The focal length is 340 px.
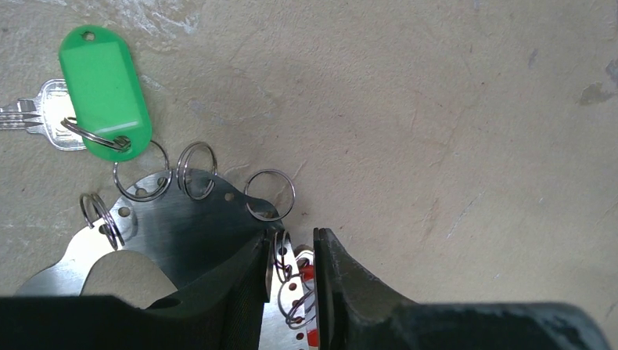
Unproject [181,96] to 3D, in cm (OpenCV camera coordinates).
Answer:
(-5.0, -3.1, 13.3)

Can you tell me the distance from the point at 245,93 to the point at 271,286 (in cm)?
9.1

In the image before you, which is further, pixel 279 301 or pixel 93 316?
pixel 279 301

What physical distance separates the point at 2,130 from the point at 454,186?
0.204 metres

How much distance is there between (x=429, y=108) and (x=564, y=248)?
0.164 metres

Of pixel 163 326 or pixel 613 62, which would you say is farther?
pixel 613 62

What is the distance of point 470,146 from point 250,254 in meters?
0.143

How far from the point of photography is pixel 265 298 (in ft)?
0.410

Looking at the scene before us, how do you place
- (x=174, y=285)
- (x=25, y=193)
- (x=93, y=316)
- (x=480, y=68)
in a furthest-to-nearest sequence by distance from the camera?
(x=480, y=68), (x=174, y=285), (x=25, y=193), (x=93, y=316)

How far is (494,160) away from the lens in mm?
197

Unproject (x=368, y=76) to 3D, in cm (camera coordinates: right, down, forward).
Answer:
(2.8, -4.6, 15.9)

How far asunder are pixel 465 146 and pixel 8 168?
20.6 centimetres

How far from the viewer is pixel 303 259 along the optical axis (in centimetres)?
16.5

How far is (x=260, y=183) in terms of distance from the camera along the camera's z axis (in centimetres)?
15.1

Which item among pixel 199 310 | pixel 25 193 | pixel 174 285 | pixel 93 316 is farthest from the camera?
pixel 174 285

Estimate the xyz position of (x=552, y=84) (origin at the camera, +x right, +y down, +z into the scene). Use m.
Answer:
(0.149, -0.055, 0.202)

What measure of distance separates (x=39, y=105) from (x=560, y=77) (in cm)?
26.5

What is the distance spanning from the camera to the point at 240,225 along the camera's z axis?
0.494ft

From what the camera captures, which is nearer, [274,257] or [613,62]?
[274,257]

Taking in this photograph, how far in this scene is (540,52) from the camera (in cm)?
19.4

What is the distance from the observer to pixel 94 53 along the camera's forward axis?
0.116 metres

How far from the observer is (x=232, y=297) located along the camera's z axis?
0.076 m

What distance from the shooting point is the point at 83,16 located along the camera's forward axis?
0.117 metres
